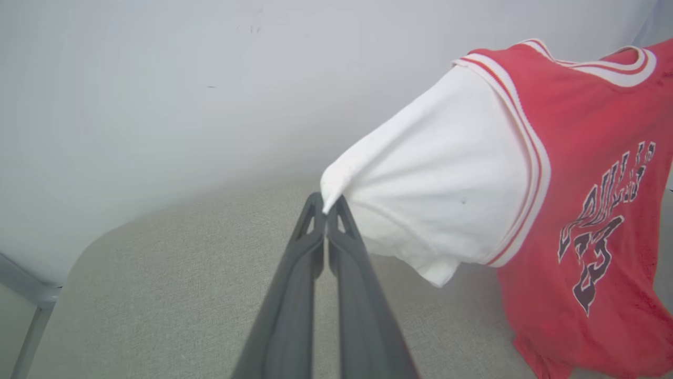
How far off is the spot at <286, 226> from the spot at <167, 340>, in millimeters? approximately 208 mm
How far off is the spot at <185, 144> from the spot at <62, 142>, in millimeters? approximately 216 mm
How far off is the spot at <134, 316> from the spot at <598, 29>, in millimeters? approximately 1306 mm
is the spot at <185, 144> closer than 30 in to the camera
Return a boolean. true
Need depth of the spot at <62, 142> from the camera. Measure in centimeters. approximately 46.5 cm
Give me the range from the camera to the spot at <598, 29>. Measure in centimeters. approximately 72.7 cm
